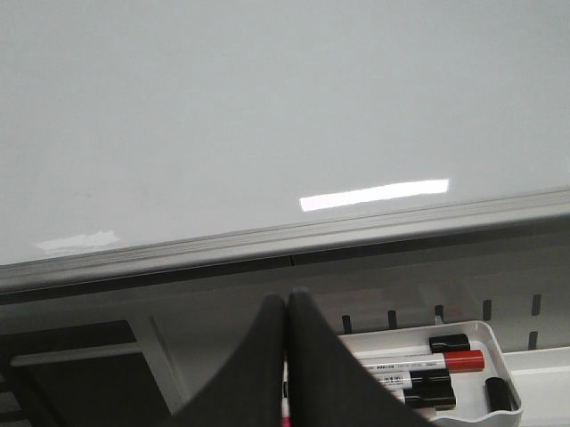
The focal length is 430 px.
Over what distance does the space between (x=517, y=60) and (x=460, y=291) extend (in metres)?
0.181

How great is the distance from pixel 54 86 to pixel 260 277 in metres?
0.213

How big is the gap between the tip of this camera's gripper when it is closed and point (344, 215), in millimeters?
187

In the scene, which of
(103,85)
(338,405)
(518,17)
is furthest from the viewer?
(103,85)

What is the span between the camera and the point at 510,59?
0.286m

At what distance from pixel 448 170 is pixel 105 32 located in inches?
10.55

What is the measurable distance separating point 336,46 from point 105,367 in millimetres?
359

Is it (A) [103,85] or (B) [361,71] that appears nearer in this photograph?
(B) [361,71]

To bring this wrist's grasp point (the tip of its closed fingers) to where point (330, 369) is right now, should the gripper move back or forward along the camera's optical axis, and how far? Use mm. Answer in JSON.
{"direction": "back", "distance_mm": 41}

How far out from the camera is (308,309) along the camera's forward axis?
3.94 inches

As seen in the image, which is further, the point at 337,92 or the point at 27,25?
the point at 27,25

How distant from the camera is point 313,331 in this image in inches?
3.54

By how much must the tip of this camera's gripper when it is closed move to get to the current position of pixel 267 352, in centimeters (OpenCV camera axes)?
(-0.5, -0.4, -3.5)

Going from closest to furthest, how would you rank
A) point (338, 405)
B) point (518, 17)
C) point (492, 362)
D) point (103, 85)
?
1. point (338, 405)
2. point (518, 17)
3. point (103, 85)
4. point (492, 362)

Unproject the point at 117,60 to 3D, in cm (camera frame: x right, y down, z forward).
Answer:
(-12.8, -10.7, 32.7)

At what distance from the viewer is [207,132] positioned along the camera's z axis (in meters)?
0.315

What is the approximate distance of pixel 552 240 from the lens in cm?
29.8

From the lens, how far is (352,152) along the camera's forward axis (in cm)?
30.0

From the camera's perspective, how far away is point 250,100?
0.311 metres

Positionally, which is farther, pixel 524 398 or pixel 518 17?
pixel 524 398

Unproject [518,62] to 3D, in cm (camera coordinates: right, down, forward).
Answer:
(14.9, -9.2, 28.6)

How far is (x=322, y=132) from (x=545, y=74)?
147 mm

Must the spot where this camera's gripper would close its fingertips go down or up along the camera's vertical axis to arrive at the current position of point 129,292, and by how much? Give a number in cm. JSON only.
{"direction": "down", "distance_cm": 3.5}

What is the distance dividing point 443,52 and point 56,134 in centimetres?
28.5

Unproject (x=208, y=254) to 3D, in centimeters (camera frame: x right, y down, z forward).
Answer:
(-5.6, 3.6, 30.8)

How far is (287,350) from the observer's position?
92 millimetres

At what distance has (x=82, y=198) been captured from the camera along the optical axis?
1.073ft
